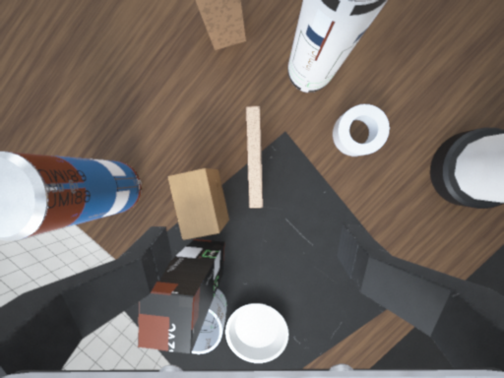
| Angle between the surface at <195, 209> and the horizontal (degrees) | 0 |
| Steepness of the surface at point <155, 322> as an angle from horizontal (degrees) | 0 |
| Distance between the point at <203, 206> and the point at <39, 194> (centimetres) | 11.8 |
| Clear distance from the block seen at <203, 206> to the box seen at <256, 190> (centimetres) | 3.6 |
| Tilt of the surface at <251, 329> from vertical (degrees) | 90 |
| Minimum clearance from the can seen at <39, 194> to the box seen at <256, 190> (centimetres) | 14.4 |
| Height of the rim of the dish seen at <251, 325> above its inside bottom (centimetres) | 1.1 |
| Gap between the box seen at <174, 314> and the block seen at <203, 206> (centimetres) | 1.9 |
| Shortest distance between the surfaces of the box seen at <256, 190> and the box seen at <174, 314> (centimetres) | 6.8 |
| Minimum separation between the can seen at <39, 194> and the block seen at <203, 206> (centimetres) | 6.2 |
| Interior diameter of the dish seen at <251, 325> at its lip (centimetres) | 7.3 |
